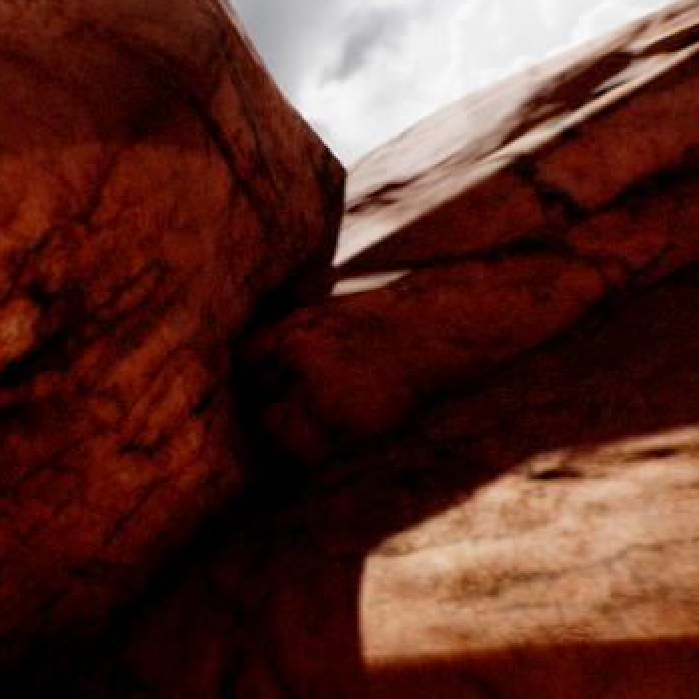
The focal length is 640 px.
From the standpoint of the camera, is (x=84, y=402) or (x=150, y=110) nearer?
(x=84, y=402)

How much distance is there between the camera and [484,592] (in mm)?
5121

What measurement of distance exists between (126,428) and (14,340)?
1481mm

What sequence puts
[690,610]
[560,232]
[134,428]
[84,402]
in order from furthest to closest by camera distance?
[560,232]
[134,428]
[84,402]
[690,610]

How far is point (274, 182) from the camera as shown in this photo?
8738 millimetres

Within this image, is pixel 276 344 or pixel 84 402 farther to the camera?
pixel 276 344

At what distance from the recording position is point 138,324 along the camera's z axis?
19.9 feet

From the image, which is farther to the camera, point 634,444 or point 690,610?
point 634,444

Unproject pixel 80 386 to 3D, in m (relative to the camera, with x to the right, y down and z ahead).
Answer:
(-2.55, 0.35, 5.73)

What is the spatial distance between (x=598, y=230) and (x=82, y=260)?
5.84m

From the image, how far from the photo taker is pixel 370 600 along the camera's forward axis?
5308 mm

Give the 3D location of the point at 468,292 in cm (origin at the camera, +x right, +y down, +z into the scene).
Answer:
(132, -67, 775)

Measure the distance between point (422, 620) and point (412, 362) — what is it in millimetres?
3115

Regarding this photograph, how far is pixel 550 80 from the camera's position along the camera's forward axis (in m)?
10.1

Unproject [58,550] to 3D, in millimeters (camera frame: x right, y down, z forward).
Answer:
(-3040, 2101, 6303)

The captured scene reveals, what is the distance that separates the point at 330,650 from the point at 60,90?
5502 mm

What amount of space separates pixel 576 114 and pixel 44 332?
274 inches

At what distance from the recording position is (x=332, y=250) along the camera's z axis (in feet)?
29.4

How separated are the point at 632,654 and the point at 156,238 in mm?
5176

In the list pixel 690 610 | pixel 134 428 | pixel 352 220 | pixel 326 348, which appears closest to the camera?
pixel 690 610

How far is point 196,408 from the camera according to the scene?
6.86 meters

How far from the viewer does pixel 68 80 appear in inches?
229

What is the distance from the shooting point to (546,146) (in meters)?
8.46
